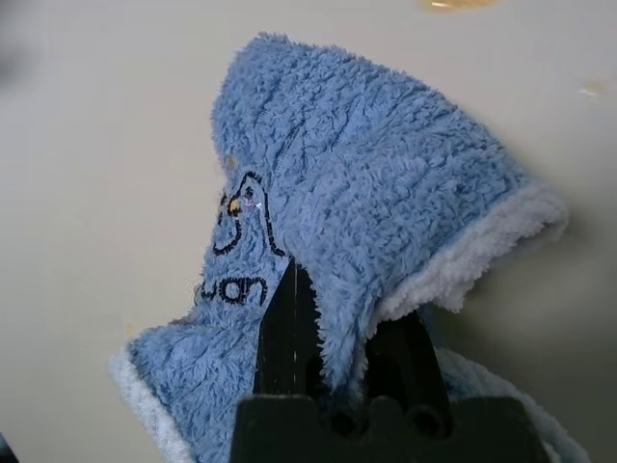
Q: Checking: how far is pixel (362,295) from my camera right now in centimeters? Just the number.
A: 8.2
Q: Can you see whether pixel (504,342) or pixel (158,128) is farther from the camera?
A: pixel (158,128)
Q: Guess how far pixel (608,319) is from the lens. (in centimeters) Just the number.
A: 10.7
Q: Depth estimate for pixel (180,161), please. (in centimeters) Just the number.
A: 18.8
